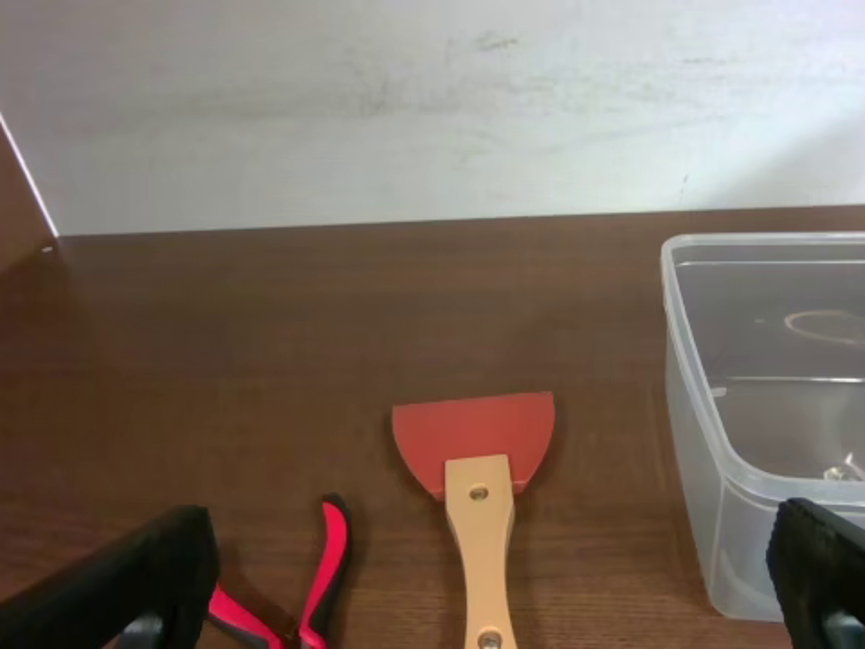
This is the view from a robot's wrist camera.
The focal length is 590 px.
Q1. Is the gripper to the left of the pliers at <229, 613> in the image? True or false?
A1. False.

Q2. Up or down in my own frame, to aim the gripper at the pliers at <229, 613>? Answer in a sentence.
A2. To aim directly at the pliers at <229, 613>, the end effector must shift, in its own frame, down.

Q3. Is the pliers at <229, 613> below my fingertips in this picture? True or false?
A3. True.

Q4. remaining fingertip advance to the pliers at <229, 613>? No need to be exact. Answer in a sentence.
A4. Only counting the approach direction, the pliers at <229, 613> is forward of the fingertip plane by 0.10 m.

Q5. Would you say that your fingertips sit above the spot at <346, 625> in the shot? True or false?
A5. True.

